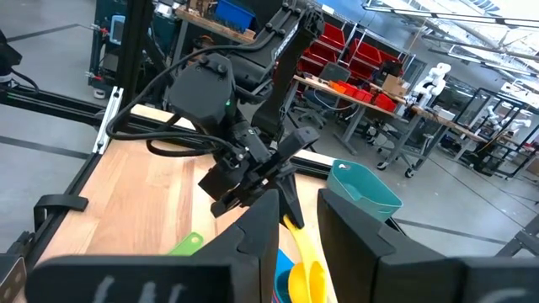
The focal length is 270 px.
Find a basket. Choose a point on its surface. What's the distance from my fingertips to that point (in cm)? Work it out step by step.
Where the fingertips would meet: at (297, 198), depth ≈ 10.9 cm
Basket: at (354, 183), depth ≈ 84.5 cm
Forward = object depth - fingertip depth = 84.5 - 10.9 = 73.6 cm
Right of the fingertips ≈ 25.0 cm
Down from the fingertips ≈ 7.9 cm
Total distance = sqrt(forward^2 + right^2 + down^2) = sqrt(73.6^2 + 25.0^2 + 7.9^2) = 78.1 cm
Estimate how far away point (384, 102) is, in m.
3.62
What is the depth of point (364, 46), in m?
4.65
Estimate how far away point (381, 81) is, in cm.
414.4
